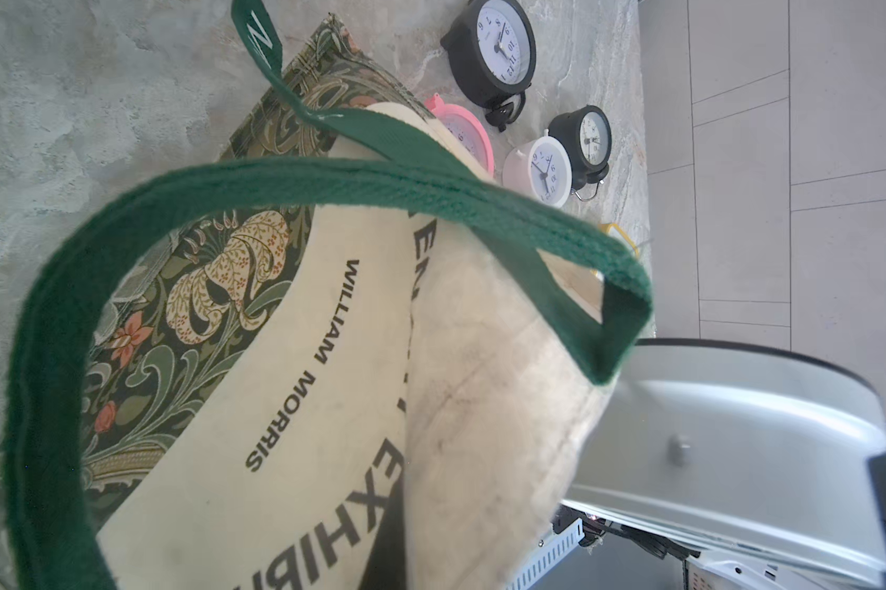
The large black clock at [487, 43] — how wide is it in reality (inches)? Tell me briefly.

Just about 4.6 inches.

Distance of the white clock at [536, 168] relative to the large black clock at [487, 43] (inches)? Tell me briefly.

Roughly 5.9 inches in a straight line.

